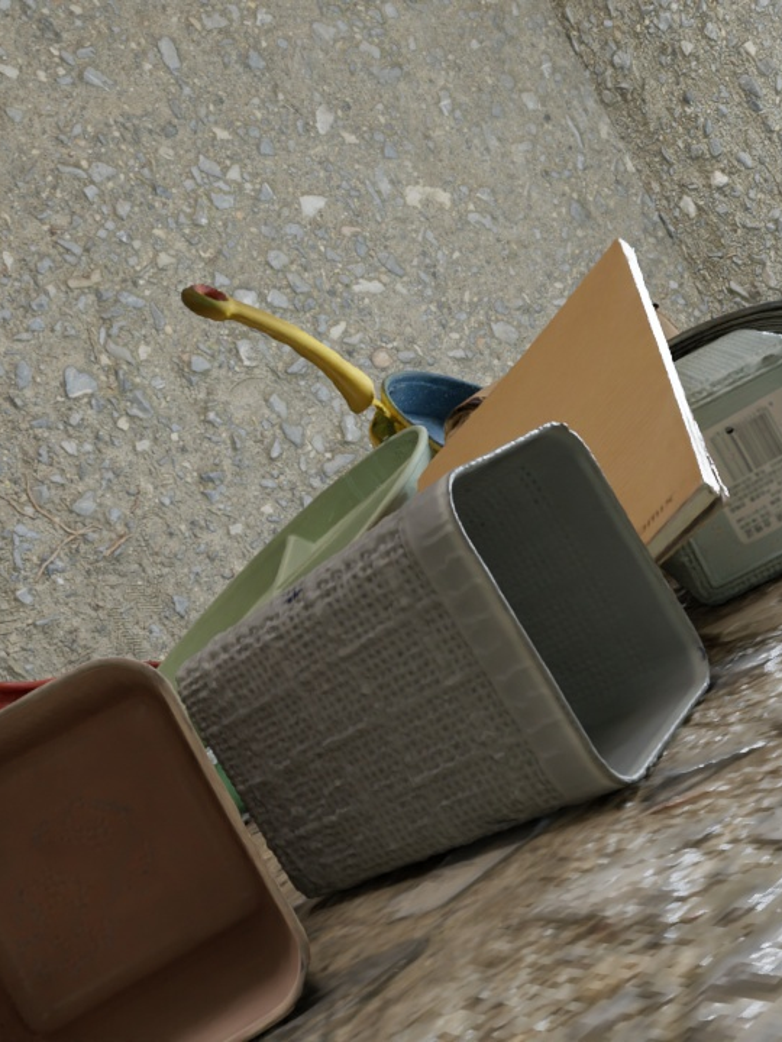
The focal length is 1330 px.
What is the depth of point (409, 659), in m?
0.335
